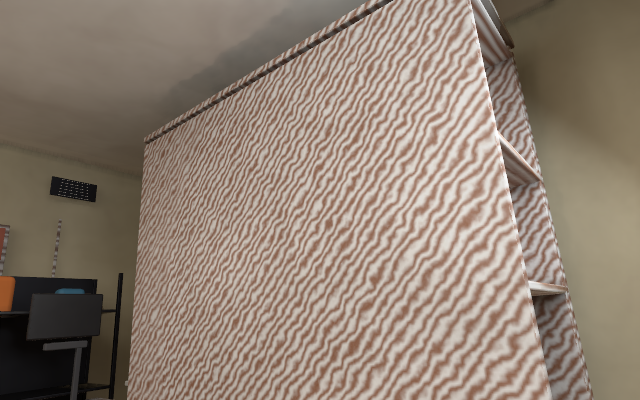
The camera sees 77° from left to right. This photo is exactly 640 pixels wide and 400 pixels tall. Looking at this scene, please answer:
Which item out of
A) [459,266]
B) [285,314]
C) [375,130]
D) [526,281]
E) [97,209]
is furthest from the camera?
[97,209]

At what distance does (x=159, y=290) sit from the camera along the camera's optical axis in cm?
213.1

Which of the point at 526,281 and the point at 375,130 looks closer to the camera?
the point at 526,281

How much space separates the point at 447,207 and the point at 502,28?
3.270ft

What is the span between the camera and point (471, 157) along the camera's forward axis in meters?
1.199

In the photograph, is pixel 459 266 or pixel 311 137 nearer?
pixel 459 266

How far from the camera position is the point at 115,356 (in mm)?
2513

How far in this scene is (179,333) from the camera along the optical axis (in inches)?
76.71

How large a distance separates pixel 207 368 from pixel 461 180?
1.344 metres

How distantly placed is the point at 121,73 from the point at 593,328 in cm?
257.4

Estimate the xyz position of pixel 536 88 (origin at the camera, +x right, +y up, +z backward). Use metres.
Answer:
(1.010, 0.520, -1.875)

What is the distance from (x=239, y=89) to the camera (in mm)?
2050

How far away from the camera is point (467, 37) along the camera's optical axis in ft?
4.202

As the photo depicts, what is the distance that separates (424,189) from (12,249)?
298.5 cm

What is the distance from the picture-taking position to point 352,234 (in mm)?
1418

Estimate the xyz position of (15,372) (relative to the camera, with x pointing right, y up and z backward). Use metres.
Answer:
(-1.832, -1.038, -2.418)

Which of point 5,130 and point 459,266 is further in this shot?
point 5,130

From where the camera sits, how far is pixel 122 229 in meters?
3.492

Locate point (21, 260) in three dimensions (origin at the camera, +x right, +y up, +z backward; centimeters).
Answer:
(-213.3, -43.2, -287.3)

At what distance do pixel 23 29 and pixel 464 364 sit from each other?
2.305 metres

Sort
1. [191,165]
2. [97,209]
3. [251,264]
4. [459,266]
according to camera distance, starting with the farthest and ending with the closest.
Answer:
[97,209]
[191,165]
[251,264]
[459,266]

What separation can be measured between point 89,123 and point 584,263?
9.762 feet

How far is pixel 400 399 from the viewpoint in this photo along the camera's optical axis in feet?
3.927
